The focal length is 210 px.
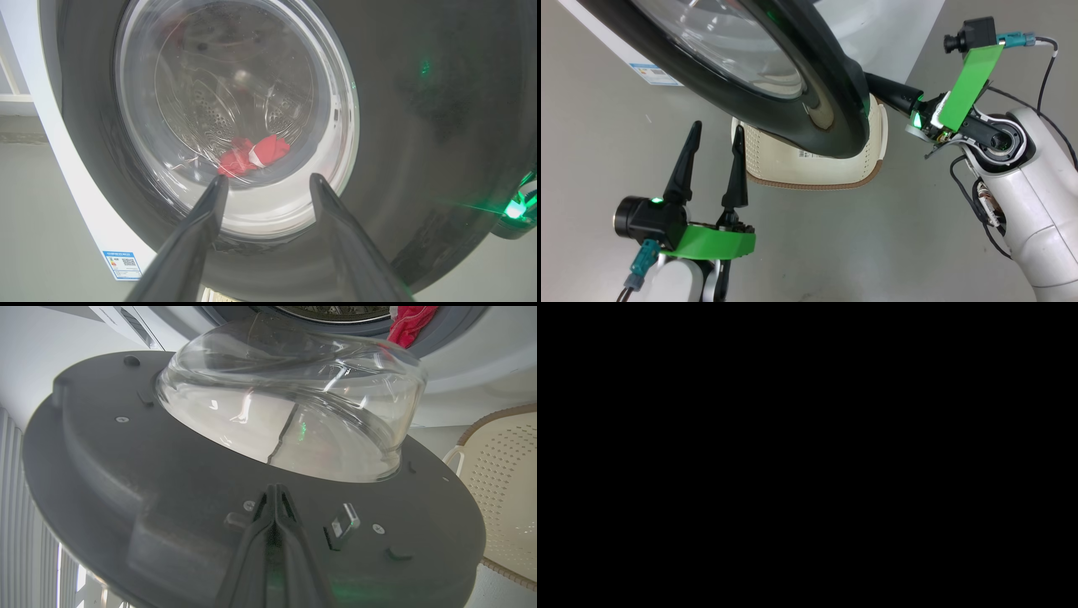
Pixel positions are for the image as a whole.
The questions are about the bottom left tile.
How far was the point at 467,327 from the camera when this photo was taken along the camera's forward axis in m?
0.21

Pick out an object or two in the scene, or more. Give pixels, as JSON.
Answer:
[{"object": "glass bowl", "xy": [293, 411]}, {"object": "latch", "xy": [341, 524]}, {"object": "grey ring", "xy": [453, 323]}]

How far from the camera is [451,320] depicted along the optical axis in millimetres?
222
